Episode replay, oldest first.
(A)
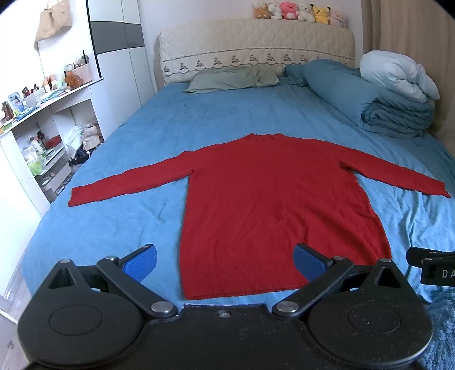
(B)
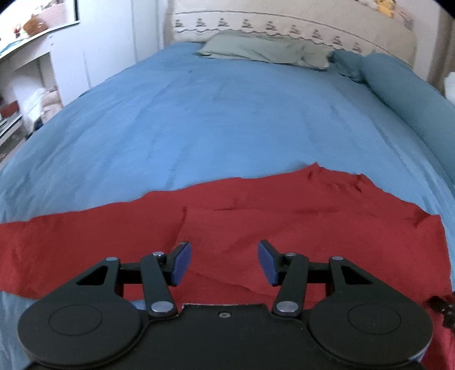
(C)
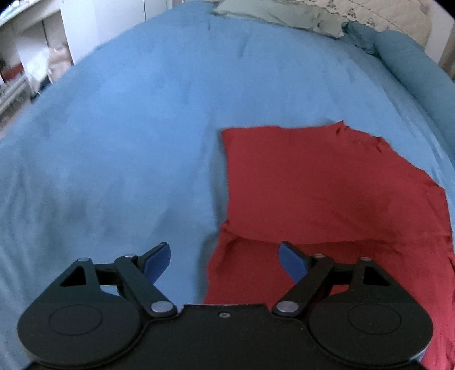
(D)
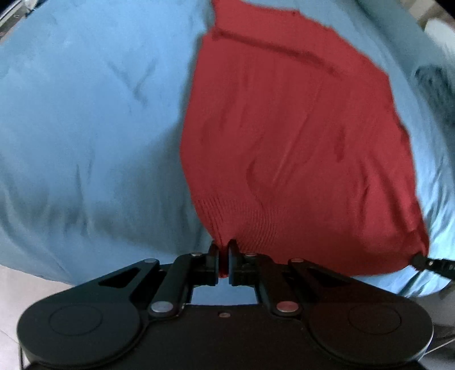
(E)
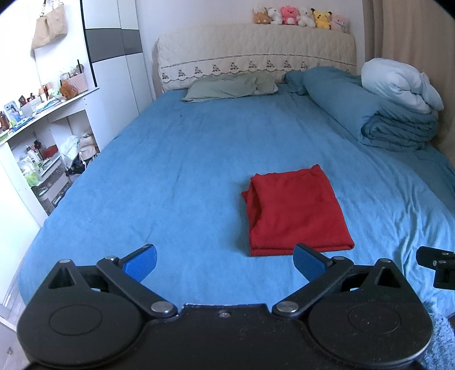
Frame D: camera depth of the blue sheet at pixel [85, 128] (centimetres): 19
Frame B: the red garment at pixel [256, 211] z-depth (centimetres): 26
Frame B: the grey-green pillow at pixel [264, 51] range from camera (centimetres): 84
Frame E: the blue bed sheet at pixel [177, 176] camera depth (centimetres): 65
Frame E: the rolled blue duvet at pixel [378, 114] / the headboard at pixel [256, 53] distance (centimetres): 125
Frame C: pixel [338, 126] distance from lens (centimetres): 31
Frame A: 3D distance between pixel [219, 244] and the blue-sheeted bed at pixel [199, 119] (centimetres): 69
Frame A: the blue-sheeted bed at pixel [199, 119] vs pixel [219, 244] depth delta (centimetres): 52
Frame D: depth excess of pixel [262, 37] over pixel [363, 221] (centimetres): 4
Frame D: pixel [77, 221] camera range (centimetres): 18
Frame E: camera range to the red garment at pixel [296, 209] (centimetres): 47
